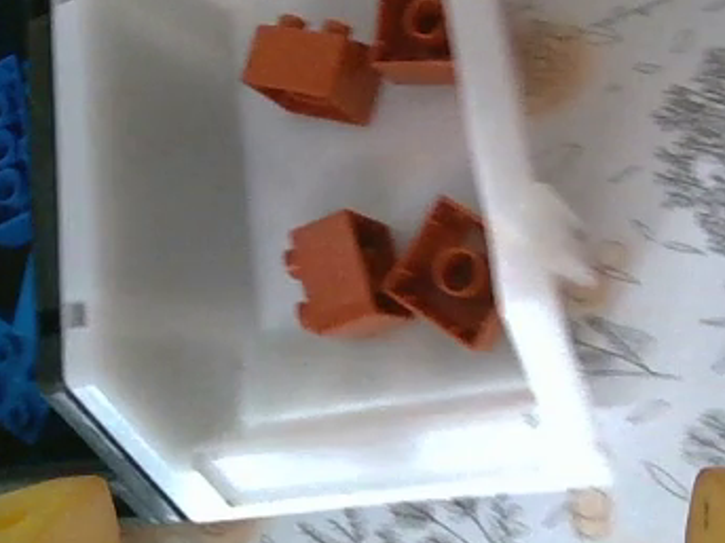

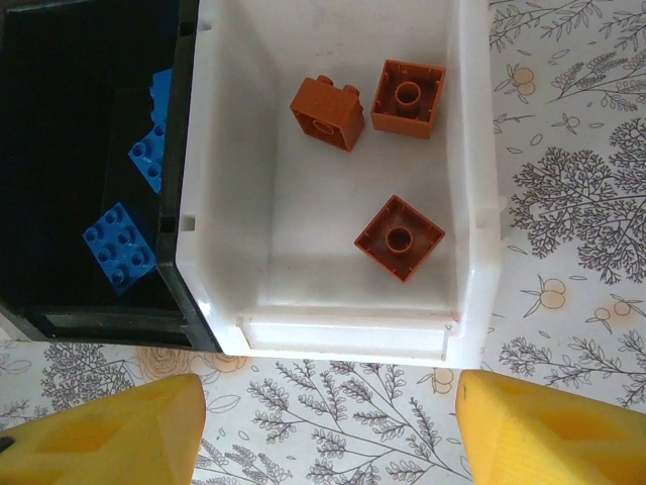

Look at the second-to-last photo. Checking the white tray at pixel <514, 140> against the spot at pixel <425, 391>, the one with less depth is the white tray at pixel <514, 140>.
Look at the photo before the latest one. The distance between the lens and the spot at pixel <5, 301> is 31 cm.
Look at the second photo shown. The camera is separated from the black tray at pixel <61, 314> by 20 cm.
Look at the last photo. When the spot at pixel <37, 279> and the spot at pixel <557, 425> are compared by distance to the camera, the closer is the spot at pixel <557, 425>.
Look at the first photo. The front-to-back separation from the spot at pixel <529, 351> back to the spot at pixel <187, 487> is 6 cm.
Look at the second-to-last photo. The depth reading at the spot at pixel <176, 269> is 24 cm.
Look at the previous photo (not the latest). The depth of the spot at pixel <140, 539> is 29 cm.
